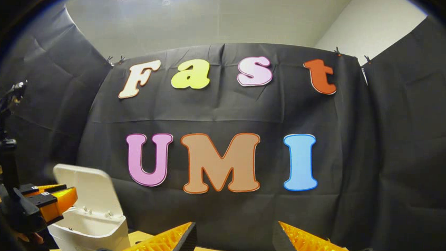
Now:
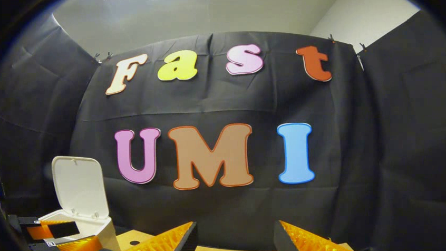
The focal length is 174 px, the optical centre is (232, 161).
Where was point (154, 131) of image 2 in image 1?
[167, 137]
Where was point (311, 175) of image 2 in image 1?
[314, 183]
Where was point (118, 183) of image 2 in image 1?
[127, 184]
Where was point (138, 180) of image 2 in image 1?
[148, 183]
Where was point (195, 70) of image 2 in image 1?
[207, 80]
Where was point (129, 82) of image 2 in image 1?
[142, 87]
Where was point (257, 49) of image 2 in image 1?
[267, 62]
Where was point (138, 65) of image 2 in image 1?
[151, 71]
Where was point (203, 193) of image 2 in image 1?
[211, 197]
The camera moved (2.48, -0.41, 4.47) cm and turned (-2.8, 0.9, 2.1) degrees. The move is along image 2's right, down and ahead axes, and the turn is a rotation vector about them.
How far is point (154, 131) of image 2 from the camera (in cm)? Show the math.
In image 1: (167, 137)
Lens distortion: too large to triangulate
Depth ≈ 75.7 cm
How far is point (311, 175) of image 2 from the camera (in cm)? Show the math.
In image 1: (314, 183)
Lens distortion: too large to triangulate
Depth ≈ 68.9 cm
